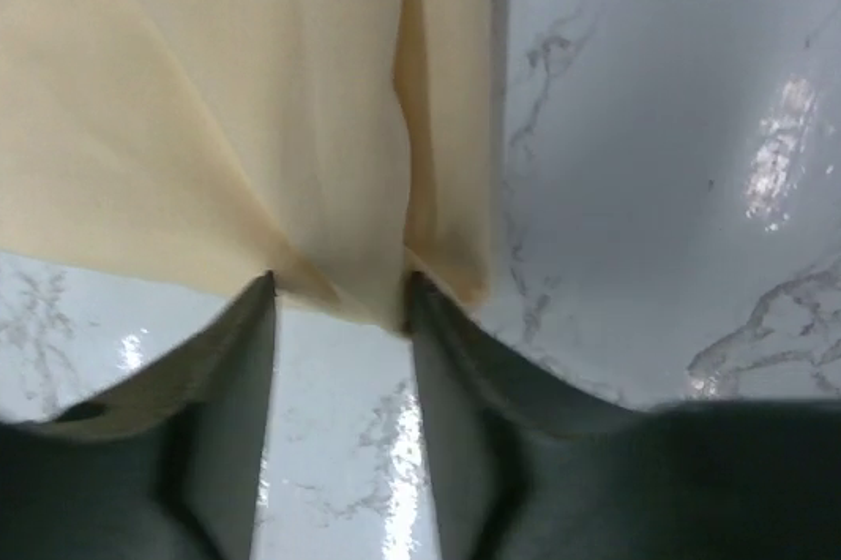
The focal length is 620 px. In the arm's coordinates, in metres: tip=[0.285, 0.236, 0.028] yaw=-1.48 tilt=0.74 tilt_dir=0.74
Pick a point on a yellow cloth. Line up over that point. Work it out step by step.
Yellow cloth: pixel (185, 54)
Where the gripper would land: (347, 290)
Offset right in the picture ≈ -0.050 m
Offset up in the picture ≈ 0.055 m
Picture right, in the arm's axes = (cos(yaw), sin(yaw)) = (cos(-1.48), sin(-1.48)) = (0.091, -0.996)
Picture up, in the arm's axes = (-sin(yaw), cos(yaw)) = (0.996, 0.091)
Move = offset right * picture right + offset up * picture up = -0.050 * (0.091, -0.996) + 0.055 * (0.996, 0.091) = (0.050, 0.055) m
Target = tip + move = (0.285, 0.236) + (0.050, 0.055) = (0.335, 0.291) m
Distance to move = sqrt(0.050^2 + 0.055^2) = 0.074 m
Lined up before the move (within 0.02 m)? 0.074 >= 0.02, so no
